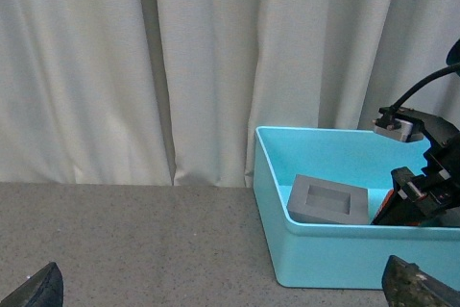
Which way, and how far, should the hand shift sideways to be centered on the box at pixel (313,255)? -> right by 13.3 cm
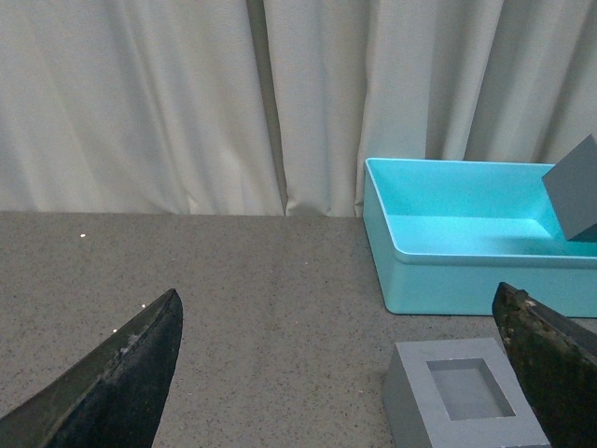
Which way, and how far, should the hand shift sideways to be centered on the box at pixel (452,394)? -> right by 11.5 cm
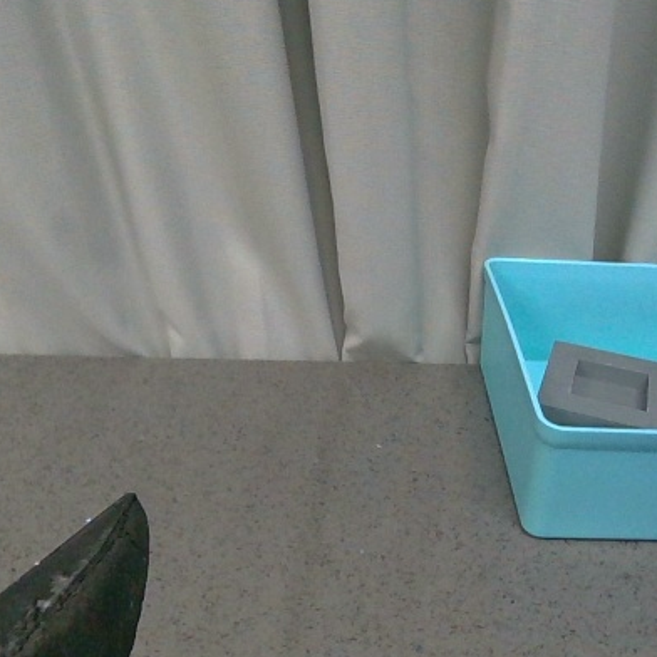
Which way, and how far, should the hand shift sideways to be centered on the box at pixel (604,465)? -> right by 14.1 cm
